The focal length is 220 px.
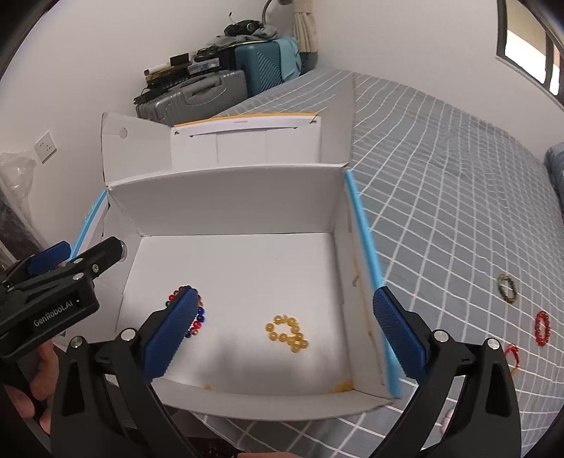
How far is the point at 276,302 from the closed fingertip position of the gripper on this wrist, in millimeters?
139

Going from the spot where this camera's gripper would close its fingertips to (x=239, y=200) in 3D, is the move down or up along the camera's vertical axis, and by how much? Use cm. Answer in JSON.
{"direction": "up", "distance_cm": 7.3}

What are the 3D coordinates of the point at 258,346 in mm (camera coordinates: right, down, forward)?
(-34, 135, 222)

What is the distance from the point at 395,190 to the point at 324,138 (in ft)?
0.585

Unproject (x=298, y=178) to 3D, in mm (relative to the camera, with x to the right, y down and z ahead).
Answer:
(11, -58, 242)

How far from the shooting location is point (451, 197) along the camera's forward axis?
385mm

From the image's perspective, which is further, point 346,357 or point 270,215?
point 270,215

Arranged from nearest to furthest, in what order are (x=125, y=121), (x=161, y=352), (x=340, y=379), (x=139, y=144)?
(x=161, y=352) → (x=340, y=379) → (x=125, y=121) → (x=139, y=144)

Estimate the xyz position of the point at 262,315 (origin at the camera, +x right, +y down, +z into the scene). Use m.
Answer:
(-0.031, 0.104, 0.245)

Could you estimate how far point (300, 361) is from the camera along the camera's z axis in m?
0.211

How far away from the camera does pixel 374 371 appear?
0.134 m

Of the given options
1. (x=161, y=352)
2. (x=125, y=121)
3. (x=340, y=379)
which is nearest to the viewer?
(x=161, y=352)

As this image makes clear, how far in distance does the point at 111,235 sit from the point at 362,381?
364 mm

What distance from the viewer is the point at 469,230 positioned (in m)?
0.323

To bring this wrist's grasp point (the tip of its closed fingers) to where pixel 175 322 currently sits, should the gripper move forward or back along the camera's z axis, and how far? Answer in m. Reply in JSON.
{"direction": "back", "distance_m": 0.049}

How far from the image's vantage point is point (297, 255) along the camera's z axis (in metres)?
0.297

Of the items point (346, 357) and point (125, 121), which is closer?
point (346, 357)

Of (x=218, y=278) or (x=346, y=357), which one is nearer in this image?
(x=346, y=357)

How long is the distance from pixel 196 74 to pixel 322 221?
843mm

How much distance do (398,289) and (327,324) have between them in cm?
10.8

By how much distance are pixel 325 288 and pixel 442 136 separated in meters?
0.731

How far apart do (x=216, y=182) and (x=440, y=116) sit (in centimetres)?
94.0

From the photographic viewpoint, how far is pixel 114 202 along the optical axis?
0.801 feet

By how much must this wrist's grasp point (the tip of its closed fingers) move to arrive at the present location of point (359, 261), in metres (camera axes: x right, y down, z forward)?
(0.063, -0.008, 0.057)

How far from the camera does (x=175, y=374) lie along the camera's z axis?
0.194 metres

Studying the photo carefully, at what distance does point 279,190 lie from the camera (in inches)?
10.07

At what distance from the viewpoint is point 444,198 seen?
383 mm
